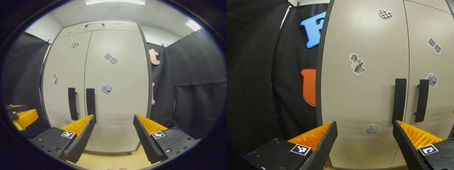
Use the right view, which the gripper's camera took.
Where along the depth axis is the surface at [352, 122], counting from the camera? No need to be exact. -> roughly 32 cm
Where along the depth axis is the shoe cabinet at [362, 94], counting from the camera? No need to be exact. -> roughly 30 cm
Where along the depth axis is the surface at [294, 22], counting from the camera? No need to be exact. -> roughly 75 cm
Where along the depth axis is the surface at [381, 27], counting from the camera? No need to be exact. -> roughly 27 cm
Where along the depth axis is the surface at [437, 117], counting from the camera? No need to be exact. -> roughly 26 cm
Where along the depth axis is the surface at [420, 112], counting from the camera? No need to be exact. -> roughly 24 cm
